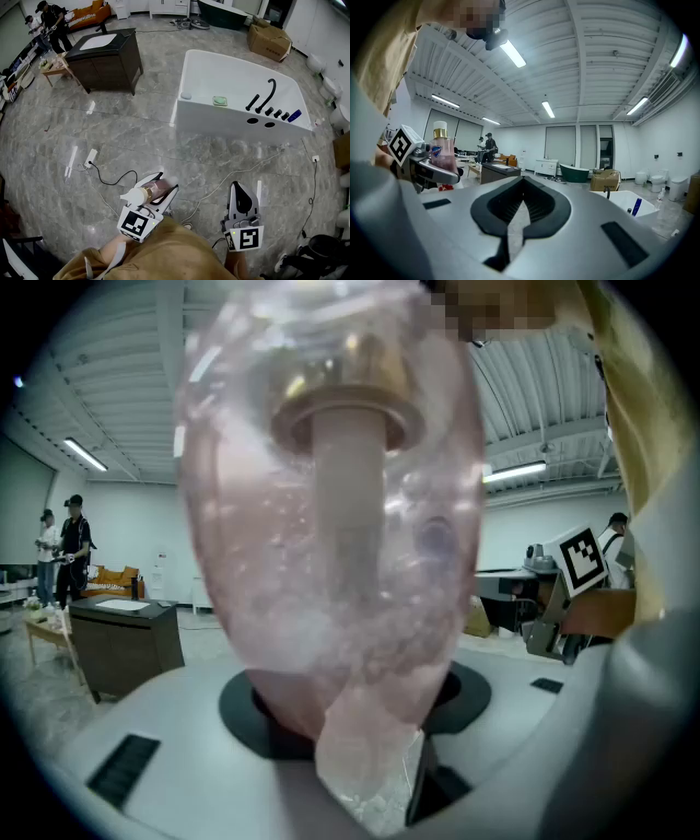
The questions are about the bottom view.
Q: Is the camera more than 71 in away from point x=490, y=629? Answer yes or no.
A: yes
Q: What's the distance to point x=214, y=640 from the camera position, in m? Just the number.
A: 1.705
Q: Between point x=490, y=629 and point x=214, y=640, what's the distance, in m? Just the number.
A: 4.425
